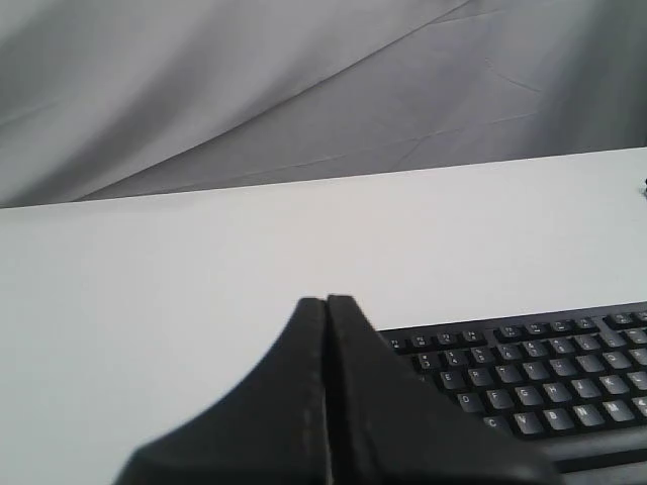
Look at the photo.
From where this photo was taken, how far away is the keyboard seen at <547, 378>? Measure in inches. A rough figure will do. approx. 13 inches
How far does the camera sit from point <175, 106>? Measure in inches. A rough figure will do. approx. 34 inches
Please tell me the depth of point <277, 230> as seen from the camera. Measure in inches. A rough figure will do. approx. 21 inches
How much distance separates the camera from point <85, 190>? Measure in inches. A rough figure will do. approx. 36 inches
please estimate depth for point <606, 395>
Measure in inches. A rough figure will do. approx. 13 inches
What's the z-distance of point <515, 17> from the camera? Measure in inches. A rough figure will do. approx. 36 inches
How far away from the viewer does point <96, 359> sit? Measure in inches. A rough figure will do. approx. 15 inches
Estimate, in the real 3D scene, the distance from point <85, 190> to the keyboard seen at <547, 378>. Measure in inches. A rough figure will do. approx. 33 inches
